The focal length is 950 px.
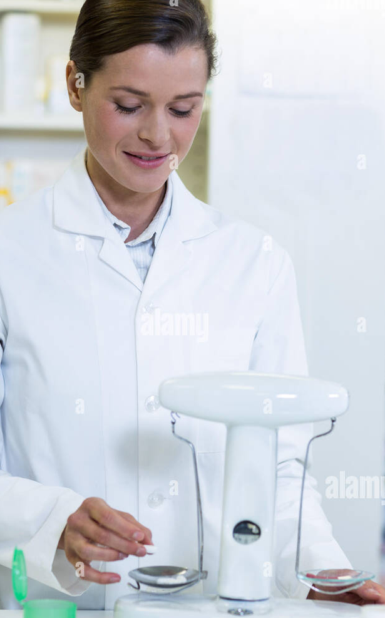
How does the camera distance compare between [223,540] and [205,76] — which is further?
[205,76]

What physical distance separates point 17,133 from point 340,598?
259cm

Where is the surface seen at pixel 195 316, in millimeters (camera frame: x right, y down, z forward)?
(5, 12, 1458)

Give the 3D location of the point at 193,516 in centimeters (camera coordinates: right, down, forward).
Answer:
(0, 31, 140)

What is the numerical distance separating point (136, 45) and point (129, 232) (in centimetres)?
31

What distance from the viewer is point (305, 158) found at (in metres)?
2.62

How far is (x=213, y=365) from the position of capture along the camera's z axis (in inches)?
56.6

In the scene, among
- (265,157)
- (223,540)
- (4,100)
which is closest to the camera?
(223,540)

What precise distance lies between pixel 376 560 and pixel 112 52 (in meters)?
1.78

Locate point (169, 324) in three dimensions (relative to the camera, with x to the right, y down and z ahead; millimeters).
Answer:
(-35, 24, 1426)

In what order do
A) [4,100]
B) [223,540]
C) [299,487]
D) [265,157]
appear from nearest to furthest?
[223,540] < [299,487] < [265,157] < [4,100]

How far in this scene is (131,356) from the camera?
4.56 ft

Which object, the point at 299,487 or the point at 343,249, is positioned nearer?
the point at 299,487

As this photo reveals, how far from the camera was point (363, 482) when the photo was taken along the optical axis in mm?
2608

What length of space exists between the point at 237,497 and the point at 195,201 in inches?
25.1

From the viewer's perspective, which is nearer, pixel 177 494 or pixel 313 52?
pixel 177 494

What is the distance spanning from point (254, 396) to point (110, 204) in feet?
1.83

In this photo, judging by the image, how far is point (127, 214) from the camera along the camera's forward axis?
1.49 metres

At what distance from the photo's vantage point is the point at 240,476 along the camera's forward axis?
1052 mm

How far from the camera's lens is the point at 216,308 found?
1.47m

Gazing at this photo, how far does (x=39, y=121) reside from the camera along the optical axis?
3232mm

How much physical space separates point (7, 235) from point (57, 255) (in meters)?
0.08

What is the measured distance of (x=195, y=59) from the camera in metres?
1.32
